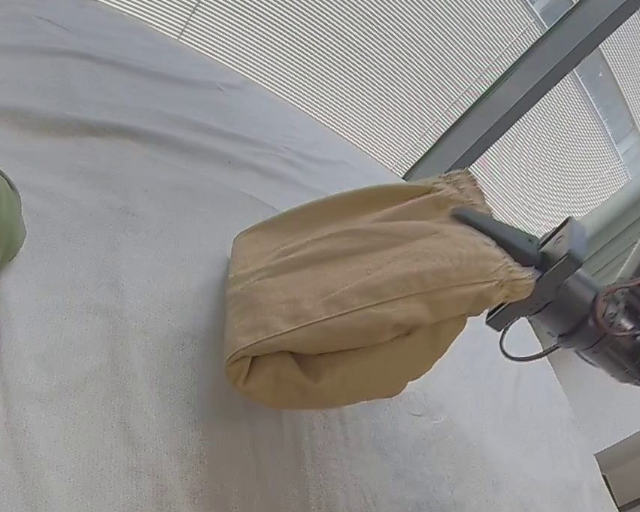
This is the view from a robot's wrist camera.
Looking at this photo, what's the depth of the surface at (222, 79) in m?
0.925m
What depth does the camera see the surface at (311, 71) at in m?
1.252m
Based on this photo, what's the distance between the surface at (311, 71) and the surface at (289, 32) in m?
0.144m
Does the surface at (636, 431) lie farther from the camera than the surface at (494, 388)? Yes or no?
yes
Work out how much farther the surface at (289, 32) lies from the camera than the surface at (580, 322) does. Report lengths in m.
0.864m
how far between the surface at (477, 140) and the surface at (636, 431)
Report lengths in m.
1.534m
